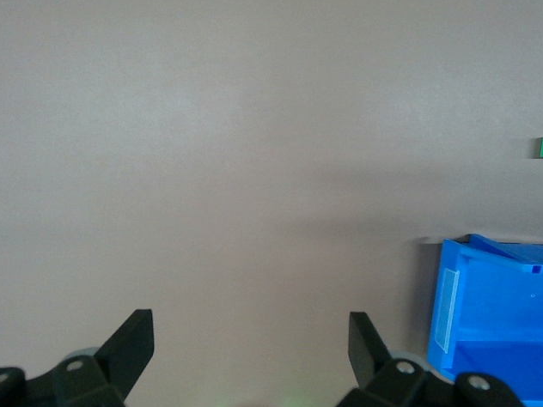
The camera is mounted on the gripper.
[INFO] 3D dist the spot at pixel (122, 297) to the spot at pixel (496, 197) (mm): 672
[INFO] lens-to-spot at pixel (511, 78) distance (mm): 530
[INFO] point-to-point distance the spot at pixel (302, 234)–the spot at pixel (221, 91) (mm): 269
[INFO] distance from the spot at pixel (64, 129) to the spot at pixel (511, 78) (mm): 727
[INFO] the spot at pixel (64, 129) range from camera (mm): 542
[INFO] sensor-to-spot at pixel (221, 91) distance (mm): 530
